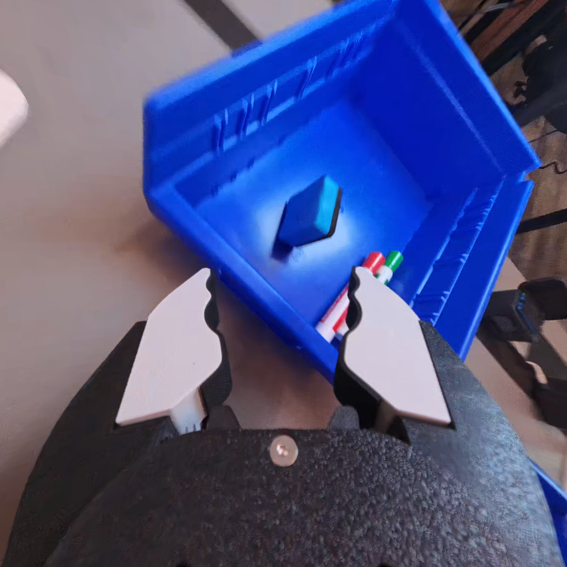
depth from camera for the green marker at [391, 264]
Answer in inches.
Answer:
The green marker at [391, 264] sits about 10.0 in away.
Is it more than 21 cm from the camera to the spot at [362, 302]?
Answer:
Nope.
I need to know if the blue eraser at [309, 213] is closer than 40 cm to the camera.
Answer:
Yep.
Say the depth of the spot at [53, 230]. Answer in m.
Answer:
Somewhere near 0.161 m.
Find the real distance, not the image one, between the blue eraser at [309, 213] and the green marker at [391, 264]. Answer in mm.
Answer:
Just about 122 mm.
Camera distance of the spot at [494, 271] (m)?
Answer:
0.179 m from the camera.
